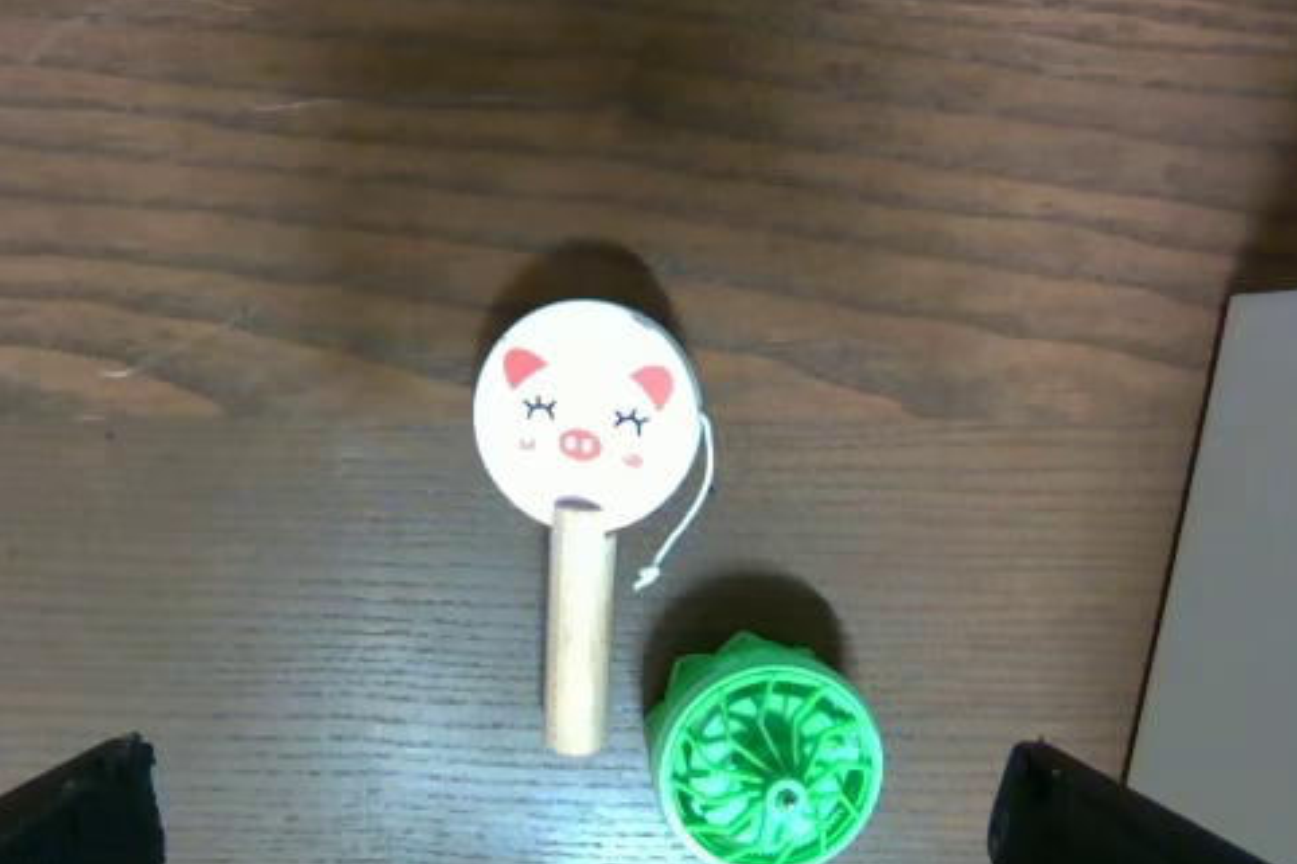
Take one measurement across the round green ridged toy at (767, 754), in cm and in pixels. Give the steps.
Physical size ≈ 5.0 cm
Edges: (659, 803), (868, 709)
Size in the image = √((868 − 659)² + (803 − 709)²) = 229 px
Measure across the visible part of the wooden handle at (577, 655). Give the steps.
Physical size ≈ 5.9 cm
Edges: (573, 755), (584, 507)
Size in the image = √((584 − 573)² + (755 − 507)²) = 248 px
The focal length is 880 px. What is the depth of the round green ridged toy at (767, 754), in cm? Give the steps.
Depth = focal length × physical size / size in the image = 880 × 5.0 / 229 = 19.2 cm
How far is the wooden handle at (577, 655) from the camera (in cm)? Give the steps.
Depth = focal length × physical size / size in the image = 880 × 5.9 / 248 = 20.9 cm
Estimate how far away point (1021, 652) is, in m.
0.22
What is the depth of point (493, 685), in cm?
21.5
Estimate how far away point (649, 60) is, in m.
0.20
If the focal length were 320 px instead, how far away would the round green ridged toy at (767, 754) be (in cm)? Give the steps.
Depth = focal length × physical size / size in the image = 320 × 5.0 / 229 = 7.0 cm
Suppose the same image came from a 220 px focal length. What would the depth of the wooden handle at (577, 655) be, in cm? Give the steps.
Depth = focal length × physical size / size in the image = 220 × 5.9 / 248 = 5.2 cm
